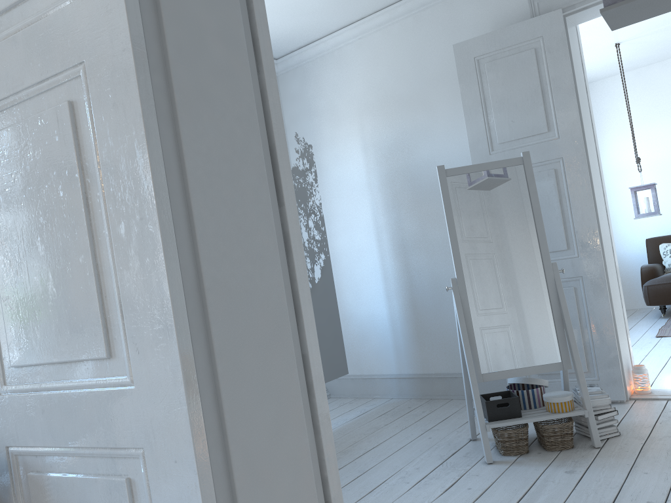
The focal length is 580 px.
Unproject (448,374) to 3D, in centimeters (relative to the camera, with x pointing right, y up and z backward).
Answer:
(81, -80, -416)

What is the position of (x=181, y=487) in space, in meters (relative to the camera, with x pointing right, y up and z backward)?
(-0.27, -0.39, -1.02)

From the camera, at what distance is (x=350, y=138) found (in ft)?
14.8

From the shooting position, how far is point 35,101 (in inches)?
45.3

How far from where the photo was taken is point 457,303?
117 inches

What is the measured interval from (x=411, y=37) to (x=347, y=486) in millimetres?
3024

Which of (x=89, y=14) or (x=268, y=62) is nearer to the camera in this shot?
(x=89, y=14)

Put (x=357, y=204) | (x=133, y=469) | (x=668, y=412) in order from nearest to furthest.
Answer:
(x=133, y=469) < (x=668, y=412) < (x=357, y=204)

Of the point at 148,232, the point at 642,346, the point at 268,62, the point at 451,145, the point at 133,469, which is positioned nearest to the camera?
the point at 148,232

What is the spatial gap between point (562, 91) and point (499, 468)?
85.9 inches

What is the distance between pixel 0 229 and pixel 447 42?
11.2 ft

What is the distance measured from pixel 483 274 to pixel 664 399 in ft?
4.55

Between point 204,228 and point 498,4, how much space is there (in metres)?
3.34

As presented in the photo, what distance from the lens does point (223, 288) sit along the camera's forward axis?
3.61 ft

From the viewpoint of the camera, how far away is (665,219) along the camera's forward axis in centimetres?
675

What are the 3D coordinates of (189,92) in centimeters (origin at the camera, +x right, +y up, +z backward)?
(-28, 32, -110)

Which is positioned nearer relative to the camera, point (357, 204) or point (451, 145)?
point (451, 145)

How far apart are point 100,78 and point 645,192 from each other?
18.8 feet

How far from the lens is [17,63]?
3.80 ft

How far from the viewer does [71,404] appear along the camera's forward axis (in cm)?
114

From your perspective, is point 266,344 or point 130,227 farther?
point 266,344

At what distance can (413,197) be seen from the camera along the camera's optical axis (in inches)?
166

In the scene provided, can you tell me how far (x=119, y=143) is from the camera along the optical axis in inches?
40.8
